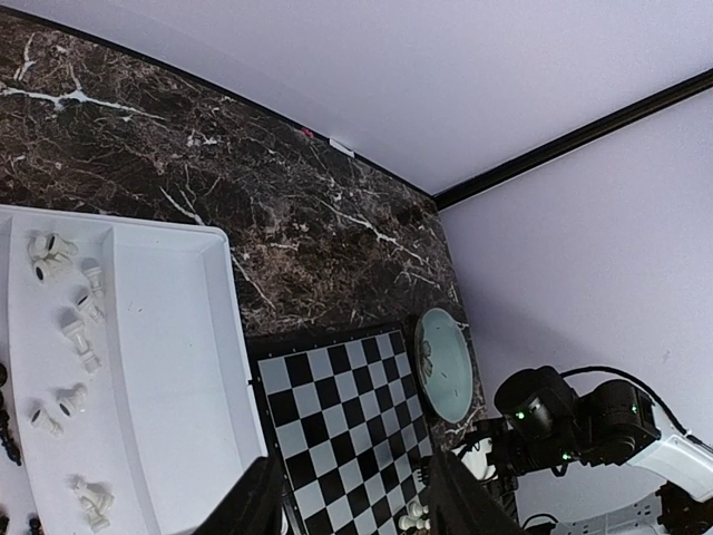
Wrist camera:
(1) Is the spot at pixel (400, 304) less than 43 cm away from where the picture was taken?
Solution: no
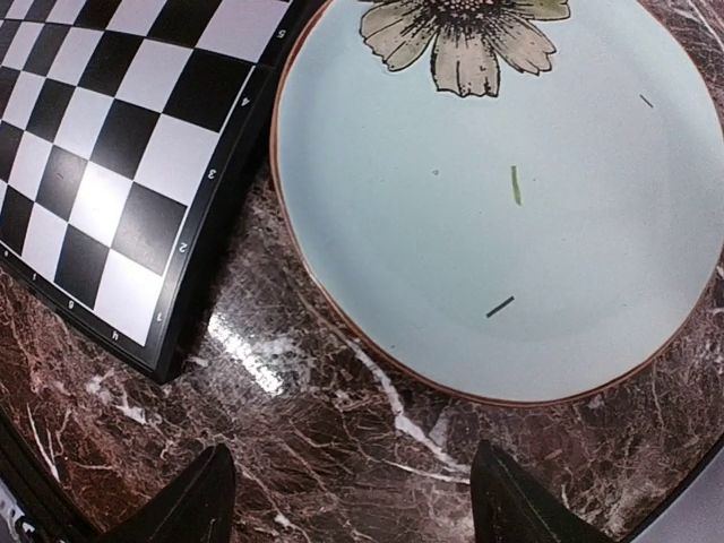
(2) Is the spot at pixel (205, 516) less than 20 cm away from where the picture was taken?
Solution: yes
